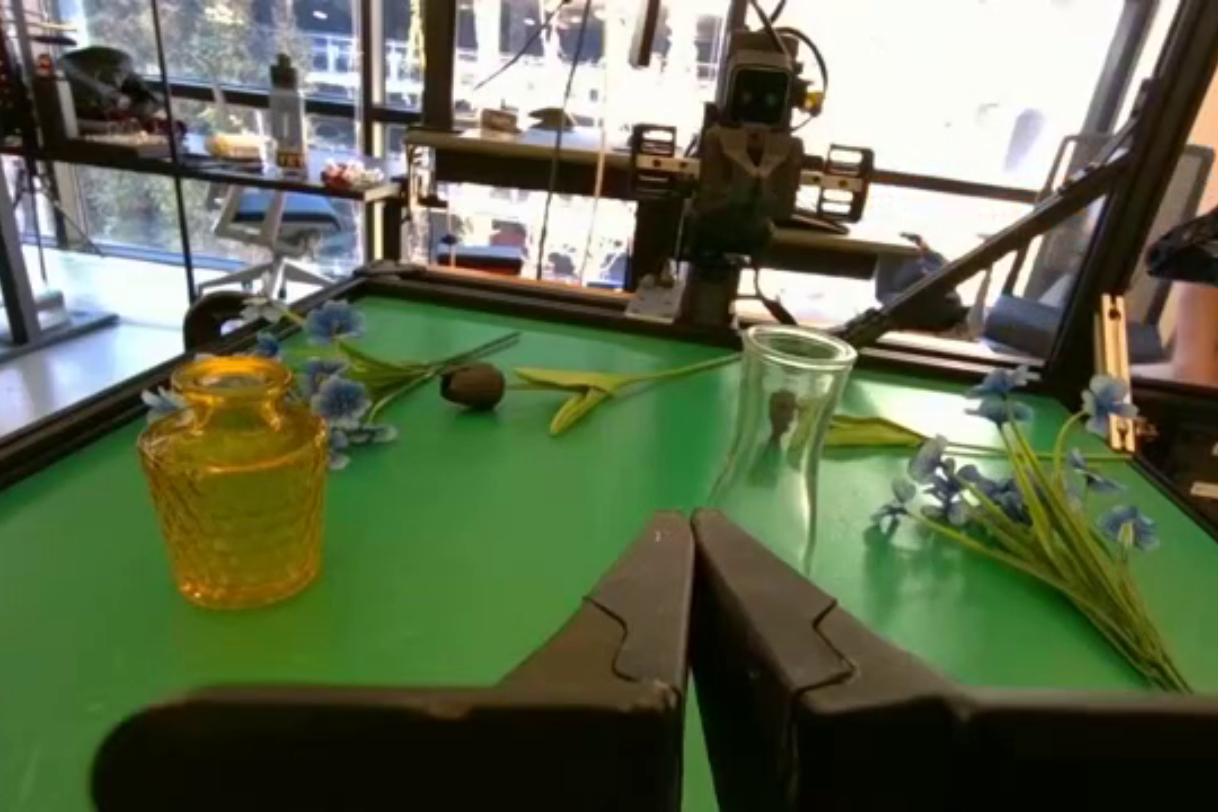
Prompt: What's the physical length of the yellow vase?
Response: ~108 mm

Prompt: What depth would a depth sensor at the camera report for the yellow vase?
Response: ~291 mm

